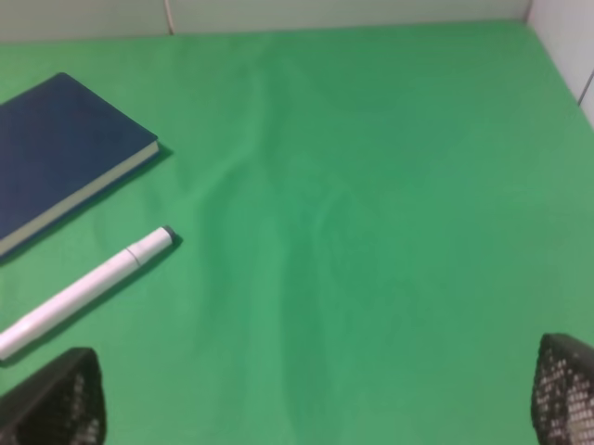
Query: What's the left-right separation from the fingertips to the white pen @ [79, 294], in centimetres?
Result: left: 15.9 centimetres
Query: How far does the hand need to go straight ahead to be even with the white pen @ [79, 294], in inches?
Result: about 10.1 inches
